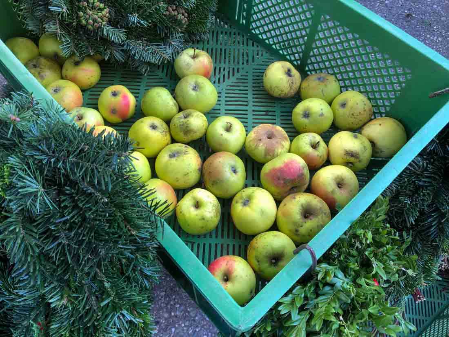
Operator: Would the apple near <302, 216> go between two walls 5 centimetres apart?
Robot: no
